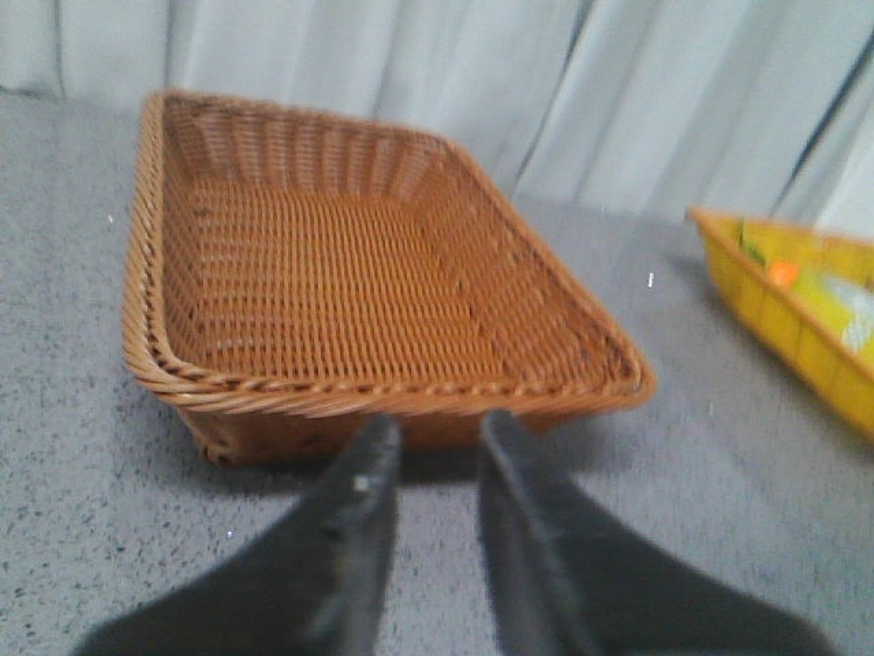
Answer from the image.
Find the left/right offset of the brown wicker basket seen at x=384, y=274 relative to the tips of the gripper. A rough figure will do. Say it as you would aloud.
Left thirty-one millimetres.
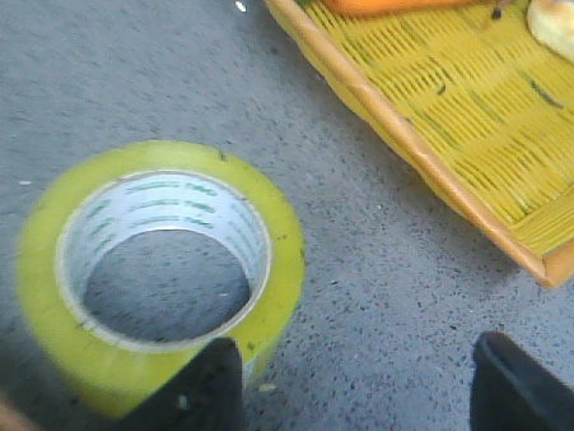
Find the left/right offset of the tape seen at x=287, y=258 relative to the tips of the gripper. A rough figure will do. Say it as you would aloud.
Left twenty-eight millimetres.
